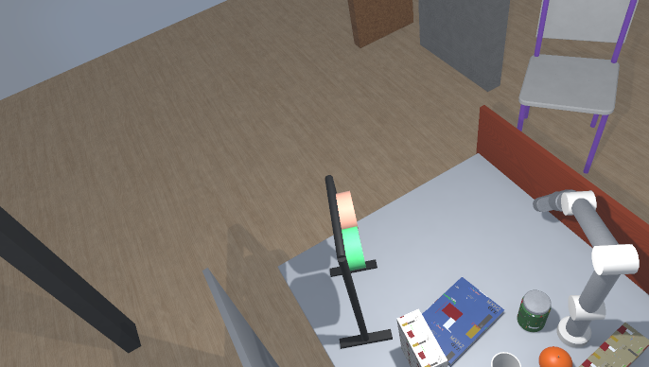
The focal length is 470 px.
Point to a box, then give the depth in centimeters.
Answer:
(423,353), 116.6 centimeters

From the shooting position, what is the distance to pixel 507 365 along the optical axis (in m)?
1.278

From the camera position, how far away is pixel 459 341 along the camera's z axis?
4.426ft

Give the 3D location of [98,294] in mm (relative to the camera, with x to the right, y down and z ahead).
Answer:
(-1083, 535, 2264)

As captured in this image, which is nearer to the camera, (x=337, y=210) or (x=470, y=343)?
(x=337, y=210)

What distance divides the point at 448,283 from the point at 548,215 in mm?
426

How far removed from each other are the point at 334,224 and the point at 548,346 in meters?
0.727

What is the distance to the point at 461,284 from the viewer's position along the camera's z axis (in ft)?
4.804

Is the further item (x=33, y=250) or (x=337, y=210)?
(x=33, y=250)

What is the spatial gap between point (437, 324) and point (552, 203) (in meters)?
0.489

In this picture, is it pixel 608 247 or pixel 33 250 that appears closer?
pixel 608 247

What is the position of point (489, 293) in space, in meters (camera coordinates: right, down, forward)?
(0.510, 0.341, 1.453)

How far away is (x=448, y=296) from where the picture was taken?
1445 millimetres

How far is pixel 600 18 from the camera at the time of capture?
94.02 inches

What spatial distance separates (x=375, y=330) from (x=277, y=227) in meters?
1.441

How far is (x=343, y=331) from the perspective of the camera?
1.461 m

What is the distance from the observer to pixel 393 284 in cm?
153.5

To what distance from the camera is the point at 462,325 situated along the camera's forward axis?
4.522ft
